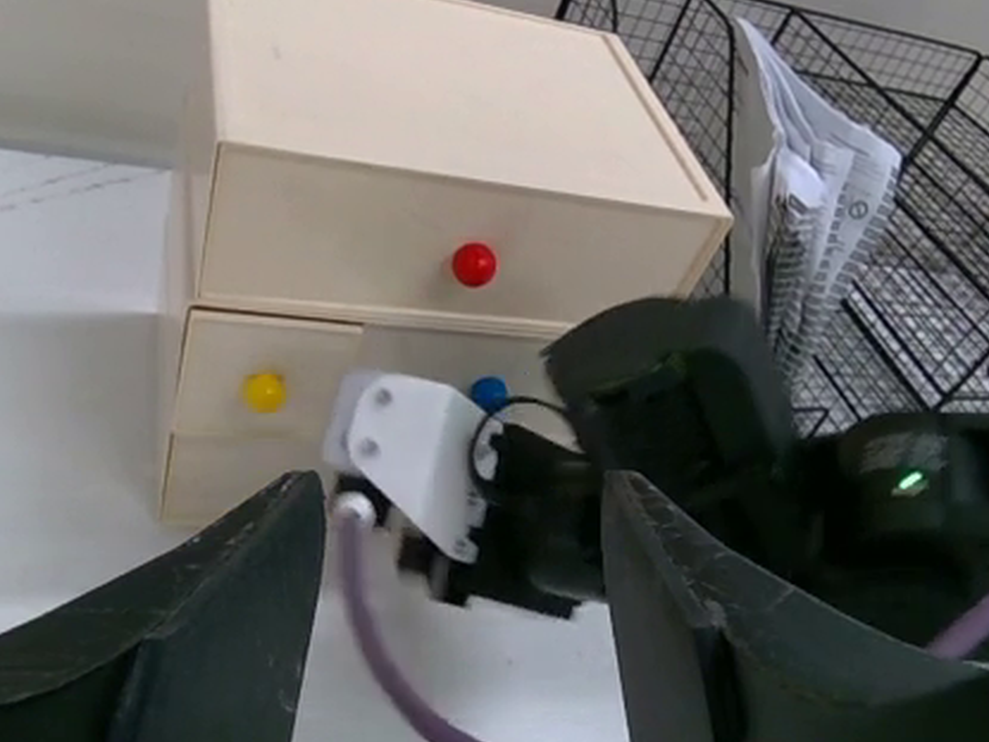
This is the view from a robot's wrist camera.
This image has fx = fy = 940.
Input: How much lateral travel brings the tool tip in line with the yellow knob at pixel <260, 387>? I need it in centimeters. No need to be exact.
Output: It comes to 10 centimeters to the left.
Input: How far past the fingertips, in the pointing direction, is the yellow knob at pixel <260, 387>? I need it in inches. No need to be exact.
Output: Around 7 inches forward.
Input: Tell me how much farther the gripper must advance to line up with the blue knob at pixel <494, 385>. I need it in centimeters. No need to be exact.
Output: Estimated 21 centimeters.
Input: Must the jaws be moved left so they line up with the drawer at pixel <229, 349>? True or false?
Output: true
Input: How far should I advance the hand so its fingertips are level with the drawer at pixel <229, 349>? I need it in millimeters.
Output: 186 millimeters from the fingertips.
